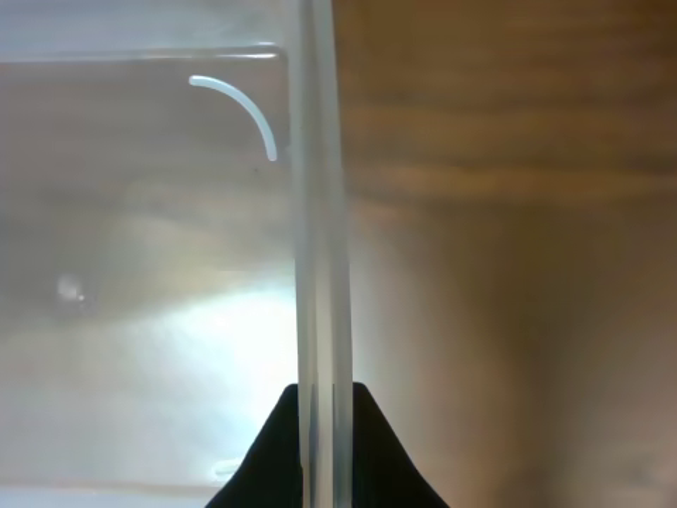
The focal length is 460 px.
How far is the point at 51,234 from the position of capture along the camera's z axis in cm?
19.7

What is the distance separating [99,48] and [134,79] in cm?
1.6

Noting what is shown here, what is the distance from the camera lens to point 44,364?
22.5cm

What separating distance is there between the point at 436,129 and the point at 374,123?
0.090ft

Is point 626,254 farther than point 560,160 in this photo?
Yes

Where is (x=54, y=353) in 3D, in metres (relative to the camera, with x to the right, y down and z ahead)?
(-0.143, 0.050, 0.223)

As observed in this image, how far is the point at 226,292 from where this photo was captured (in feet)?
0.724

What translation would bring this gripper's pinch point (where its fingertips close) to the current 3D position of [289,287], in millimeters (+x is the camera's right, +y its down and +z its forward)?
(-20, -18, 128)

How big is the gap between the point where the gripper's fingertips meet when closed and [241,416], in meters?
0.179

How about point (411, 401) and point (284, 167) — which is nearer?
point (284, 167)

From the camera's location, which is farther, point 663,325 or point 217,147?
point 663,325

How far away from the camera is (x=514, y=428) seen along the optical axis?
289 millimetres

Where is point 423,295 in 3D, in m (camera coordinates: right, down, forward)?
(0.043, 0.021, 0.236)

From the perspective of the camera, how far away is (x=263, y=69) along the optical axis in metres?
0.178

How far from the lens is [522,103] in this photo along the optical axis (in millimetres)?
199

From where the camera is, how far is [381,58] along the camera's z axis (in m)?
0.183

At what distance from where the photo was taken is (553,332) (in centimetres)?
25.8

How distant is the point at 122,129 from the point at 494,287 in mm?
191

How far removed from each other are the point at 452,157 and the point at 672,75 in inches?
3.95

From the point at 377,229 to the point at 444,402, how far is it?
0.399 ft

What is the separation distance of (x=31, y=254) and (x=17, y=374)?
7.1cm

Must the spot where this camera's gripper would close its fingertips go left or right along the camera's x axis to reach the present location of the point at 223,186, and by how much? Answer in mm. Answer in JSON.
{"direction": "left", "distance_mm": 46}

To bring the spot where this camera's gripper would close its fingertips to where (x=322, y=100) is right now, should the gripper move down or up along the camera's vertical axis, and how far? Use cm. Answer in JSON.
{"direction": "up", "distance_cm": 9.7}

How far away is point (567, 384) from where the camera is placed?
27.7 centimetres

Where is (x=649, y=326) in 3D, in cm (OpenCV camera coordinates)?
(17.6, 4.1, 26.5)

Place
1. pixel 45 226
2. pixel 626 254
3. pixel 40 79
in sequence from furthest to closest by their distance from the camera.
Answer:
1. pixel 626 254
2. pixel 45 226
3. pixel 40 79

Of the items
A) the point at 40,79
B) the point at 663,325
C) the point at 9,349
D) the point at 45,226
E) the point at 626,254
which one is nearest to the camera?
the point at 40,79
